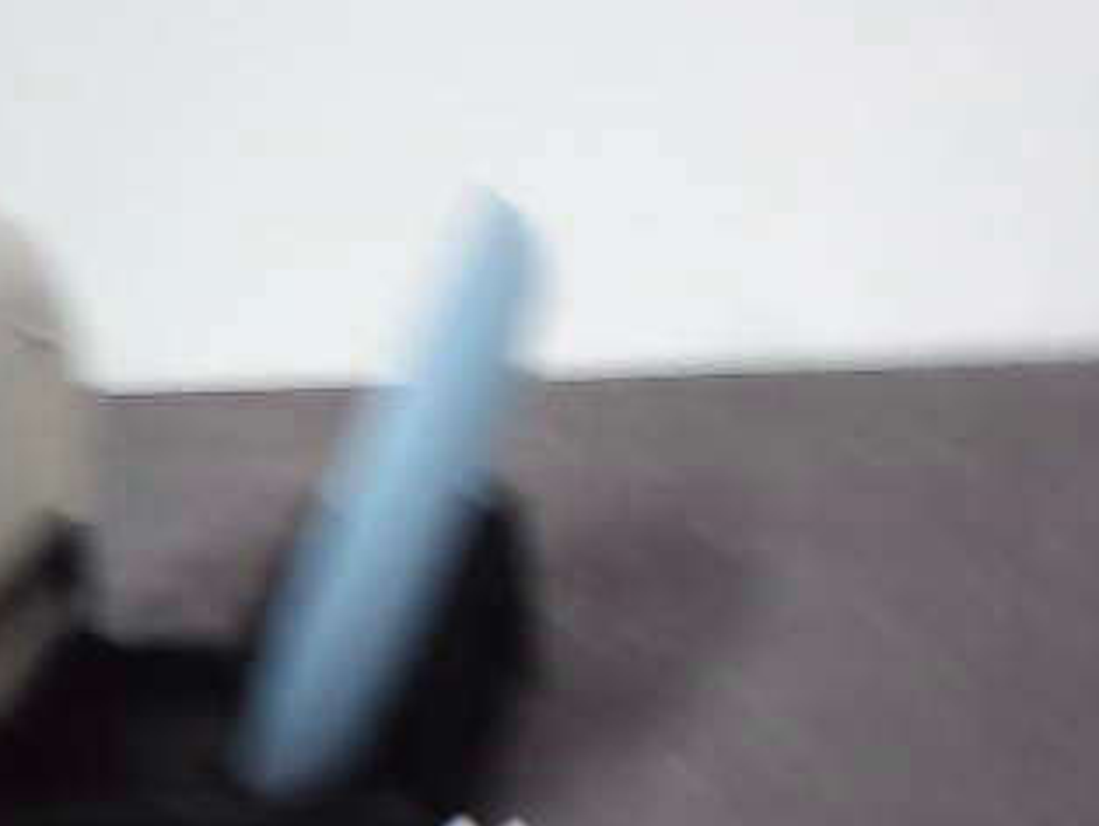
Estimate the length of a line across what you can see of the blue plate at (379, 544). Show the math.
Actual size ≈ 17.5 cm
Opposite edges: (267, 793), (525, 230)
Size in the image = sqrt((525 - 267)^2 + (793 - 230)^2) = 619 px
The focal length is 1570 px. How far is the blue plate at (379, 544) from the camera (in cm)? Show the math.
Depth = focal length * actual size / size in the image = 1570 * 17.5 / 619 = 44.4 cm
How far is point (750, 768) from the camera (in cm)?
50.3
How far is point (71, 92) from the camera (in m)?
0.795
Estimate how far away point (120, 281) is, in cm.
84.6
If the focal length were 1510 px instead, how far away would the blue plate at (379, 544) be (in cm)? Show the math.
Depth = focal length * actual size / size in the image = 1510 * 17.5 / 619 = 42.7 cm
